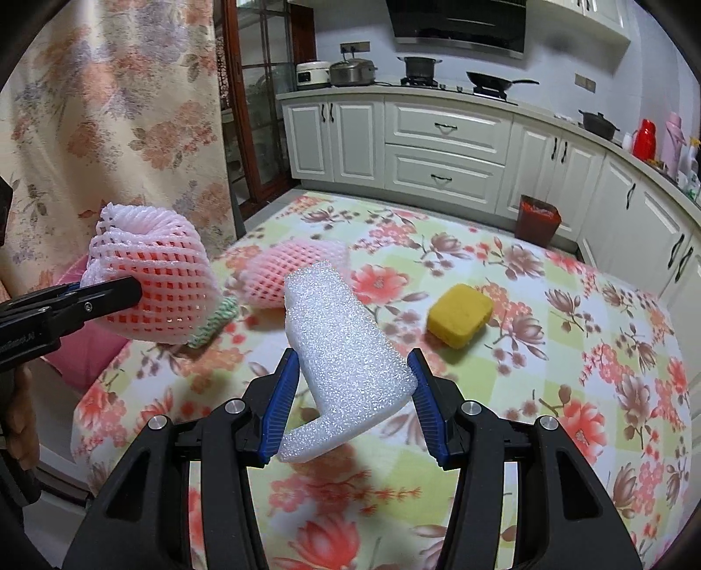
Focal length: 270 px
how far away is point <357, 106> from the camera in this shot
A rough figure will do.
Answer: 138 centimetres
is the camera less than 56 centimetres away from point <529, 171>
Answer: no
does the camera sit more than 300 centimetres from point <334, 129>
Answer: no
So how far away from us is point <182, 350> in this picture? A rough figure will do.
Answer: 26 centimetres
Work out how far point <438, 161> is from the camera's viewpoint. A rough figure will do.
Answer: 140 centimetres
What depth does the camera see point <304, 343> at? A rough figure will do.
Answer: 11 centimetres
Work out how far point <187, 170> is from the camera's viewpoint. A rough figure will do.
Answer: 51 centimetres
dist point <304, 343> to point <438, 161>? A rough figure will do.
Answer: 160 centimetres
